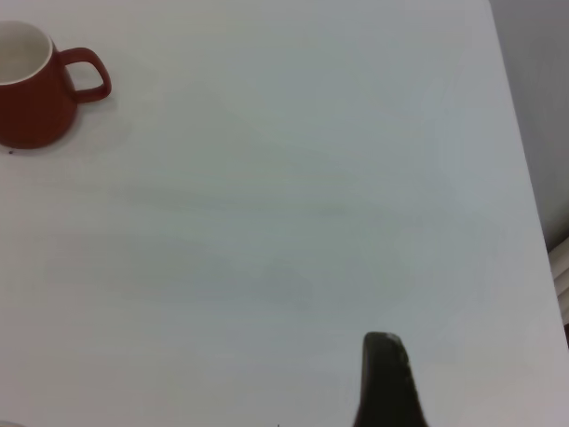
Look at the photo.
1. what is distance of the spot at pixel column 362, row 227 to the camera
(in inches)
21.1 inches
2. Which is farther away in this picture, the spot at pixel column 399, row 29 or the spot at pixel column 233, row 356?
The spot at pixel column 399, row 29
3. Please estimate how far the spot at pixel column 233, row 356 lies from the spot at pixel column 31, row 294. (in inches)
6.9 inches
4. Distance of the spot at pixel column 474, row 361 from the lens (inches)?
18.9 inches
5. Determine whether the spot at pixel column 31, row 294 is positioned at a distance of less than 40 inches from the camera.
Yes
6. Distance of the spot at pixel column 186, row 235 from the lens (inches)?
20.2 inches
7. is the spot at pixel column 465, row 286 further away than 40 inches from cam
No
8. Roughly how far is the spot at pixel column 474, row 361 from the spot at pixel column 465, row 286 in the actual scene (inches)?
2.7 inches
